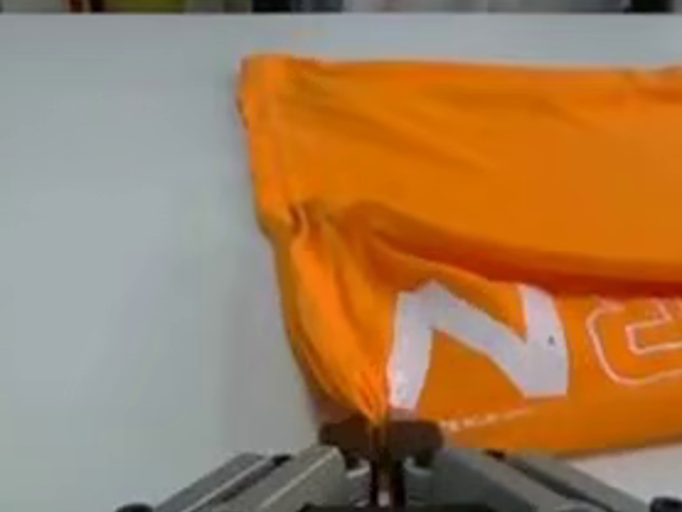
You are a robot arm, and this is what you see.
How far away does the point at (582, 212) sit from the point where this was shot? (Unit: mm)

The camera is 339 mm from the point at (582, 212).

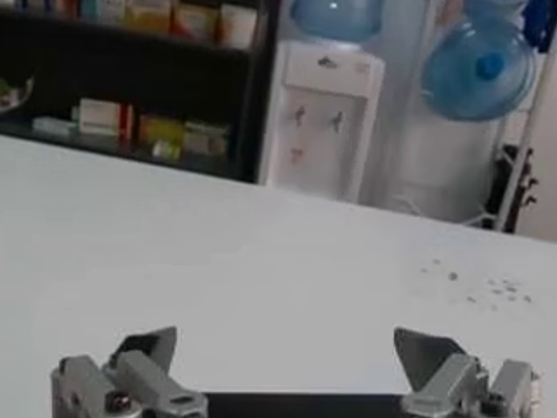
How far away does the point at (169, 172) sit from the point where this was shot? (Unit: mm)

The camera is 715 mm from the point at (169, 172).

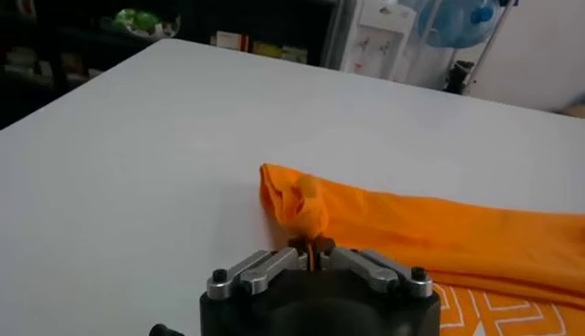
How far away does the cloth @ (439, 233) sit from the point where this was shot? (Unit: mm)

The camera is 271 mm from the cloth @ (439, 233).

